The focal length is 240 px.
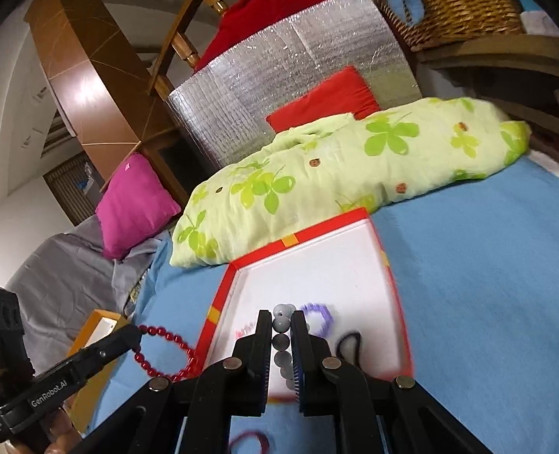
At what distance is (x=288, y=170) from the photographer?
1.360 ft

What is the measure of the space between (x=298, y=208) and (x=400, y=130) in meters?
0.221

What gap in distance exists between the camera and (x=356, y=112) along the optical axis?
74.0cm

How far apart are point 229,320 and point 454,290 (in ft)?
1.030

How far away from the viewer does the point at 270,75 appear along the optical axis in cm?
82.3

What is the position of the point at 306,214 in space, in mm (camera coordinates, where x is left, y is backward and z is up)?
(-46, -412, 22)

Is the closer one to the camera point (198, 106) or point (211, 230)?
point (211, 230)

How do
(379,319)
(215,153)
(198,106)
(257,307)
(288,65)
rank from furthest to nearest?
(215,153) → (198,106) → (288,65) → (257,307) → (379,319)

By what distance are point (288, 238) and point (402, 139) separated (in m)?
0.255

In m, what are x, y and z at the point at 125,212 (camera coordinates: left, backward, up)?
(0.585, -0.780, 0.071)

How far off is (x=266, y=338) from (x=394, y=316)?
0.179 metres

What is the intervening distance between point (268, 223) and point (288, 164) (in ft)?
0.376

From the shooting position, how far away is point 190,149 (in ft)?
3.530

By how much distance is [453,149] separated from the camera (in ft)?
0.961

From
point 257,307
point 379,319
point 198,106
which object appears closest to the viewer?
point 379,319

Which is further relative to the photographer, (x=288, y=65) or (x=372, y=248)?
(x=288, y=65)

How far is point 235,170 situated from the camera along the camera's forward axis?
60.3 centimetres

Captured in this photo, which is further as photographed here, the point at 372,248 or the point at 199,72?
the point at 199,72

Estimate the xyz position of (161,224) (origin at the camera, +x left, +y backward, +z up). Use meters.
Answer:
(0.441, -0.821, 0.018)

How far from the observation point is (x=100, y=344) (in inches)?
5.06

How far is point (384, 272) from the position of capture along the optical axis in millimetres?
265

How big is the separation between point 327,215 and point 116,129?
101.6cm

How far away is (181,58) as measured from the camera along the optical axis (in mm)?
935
